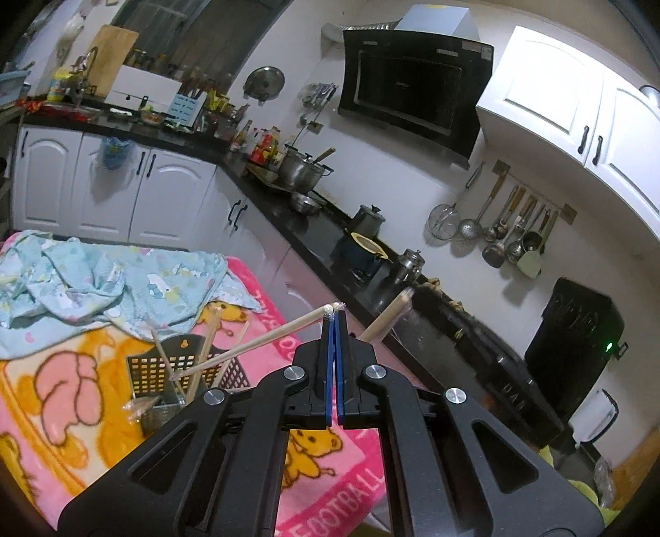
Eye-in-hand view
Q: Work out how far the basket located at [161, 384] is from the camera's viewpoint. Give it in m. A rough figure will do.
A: 0.29
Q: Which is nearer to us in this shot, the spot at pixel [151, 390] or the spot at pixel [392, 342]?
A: spot at pixel [151, 390]
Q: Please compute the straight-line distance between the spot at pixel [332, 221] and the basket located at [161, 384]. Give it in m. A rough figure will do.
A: 1.07
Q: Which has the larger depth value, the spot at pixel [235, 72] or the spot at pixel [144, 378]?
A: spot at pixel [235, 72]
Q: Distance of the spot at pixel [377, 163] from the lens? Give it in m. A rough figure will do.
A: 1.30
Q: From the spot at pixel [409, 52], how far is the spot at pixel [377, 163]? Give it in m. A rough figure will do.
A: 0.65
